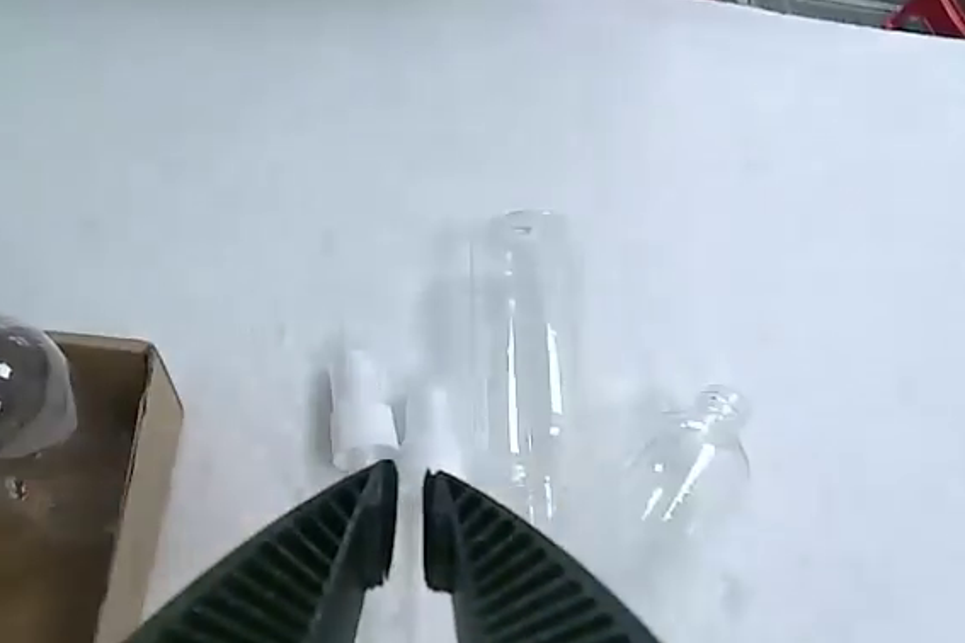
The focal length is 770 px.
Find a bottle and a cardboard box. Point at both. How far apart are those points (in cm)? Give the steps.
Bottle: pixel (523, 274), depth ≈ 31.4 cm
Cardboard box: pixel (0, 608), depth ≈ 25.4 cm
Offset across the image ≈ 21.4 cm
Depth offset = 31.4 − 25.4 = 6.0 cm
Distance = √(offset across the image² + depth offset²) = √(21.4² + 6.0²) = 22.2 cm
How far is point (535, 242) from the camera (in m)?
0.32
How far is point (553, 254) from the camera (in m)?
0.32
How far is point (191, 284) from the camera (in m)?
0.30
